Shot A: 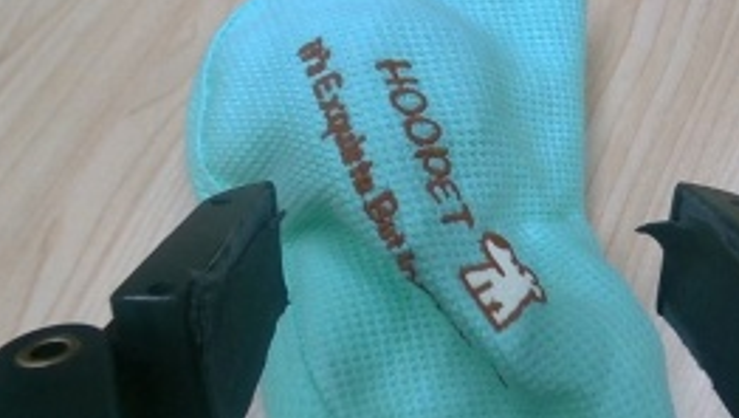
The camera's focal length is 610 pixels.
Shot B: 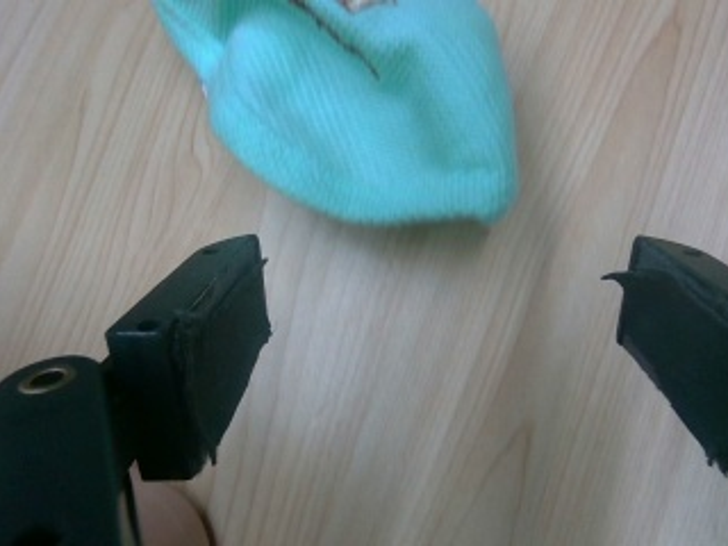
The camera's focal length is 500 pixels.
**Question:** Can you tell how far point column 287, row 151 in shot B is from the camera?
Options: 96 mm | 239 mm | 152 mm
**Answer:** 152 mm

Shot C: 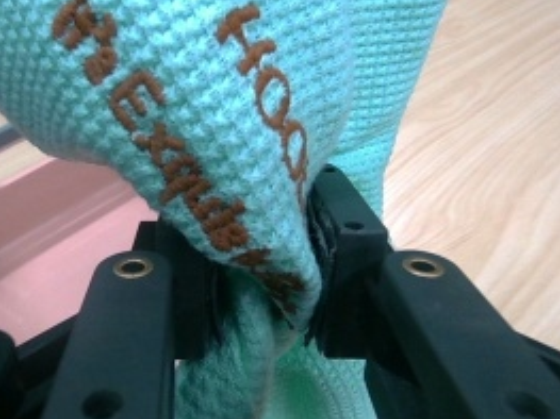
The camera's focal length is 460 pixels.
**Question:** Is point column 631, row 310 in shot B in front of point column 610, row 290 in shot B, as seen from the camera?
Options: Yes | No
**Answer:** Yes

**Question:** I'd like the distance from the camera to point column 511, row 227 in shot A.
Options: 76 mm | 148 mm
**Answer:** 148 mm

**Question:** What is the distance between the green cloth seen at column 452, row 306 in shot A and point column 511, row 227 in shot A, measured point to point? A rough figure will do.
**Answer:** 27 mm.

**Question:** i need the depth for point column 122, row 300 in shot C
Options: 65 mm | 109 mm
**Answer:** 65 mm

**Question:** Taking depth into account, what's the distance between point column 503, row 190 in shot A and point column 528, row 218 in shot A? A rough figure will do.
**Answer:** 14 mm.

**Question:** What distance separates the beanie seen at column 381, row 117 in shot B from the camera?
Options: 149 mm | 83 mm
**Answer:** 149 mm

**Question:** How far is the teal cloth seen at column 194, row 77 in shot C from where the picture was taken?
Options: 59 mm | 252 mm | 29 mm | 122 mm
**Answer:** 59 mm

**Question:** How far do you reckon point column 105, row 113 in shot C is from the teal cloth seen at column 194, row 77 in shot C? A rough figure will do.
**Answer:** 14 mm.

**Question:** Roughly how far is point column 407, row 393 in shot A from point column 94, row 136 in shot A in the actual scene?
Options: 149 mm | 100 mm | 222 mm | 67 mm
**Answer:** 149 mm

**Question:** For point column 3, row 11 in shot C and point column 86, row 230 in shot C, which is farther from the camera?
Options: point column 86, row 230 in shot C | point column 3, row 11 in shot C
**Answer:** point column 86, row 230 in shot C

